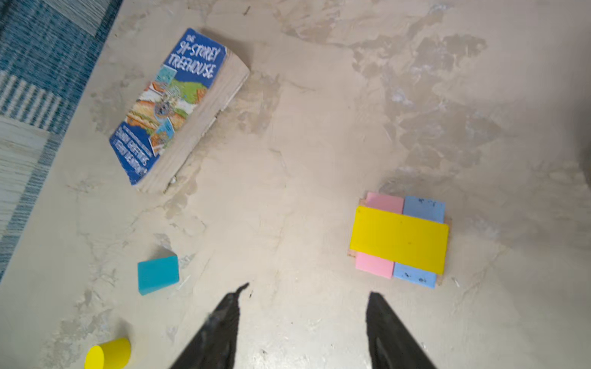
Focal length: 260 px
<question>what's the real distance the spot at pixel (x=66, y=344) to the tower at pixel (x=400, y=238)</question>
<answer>Roughly 17.4in</answer>
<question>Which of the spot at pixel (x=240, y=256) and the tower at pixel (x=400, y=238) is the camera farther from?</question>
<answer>The spot at pixel (x=240, y=256)</answer>
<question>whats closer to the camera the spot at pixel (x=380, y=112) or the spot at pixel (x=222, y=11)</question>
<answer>The spot at pixel (x=380, y=112)</answer>
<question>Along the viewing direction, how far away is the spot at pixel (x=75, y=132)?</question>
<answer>Roughly 18.4in</answer>
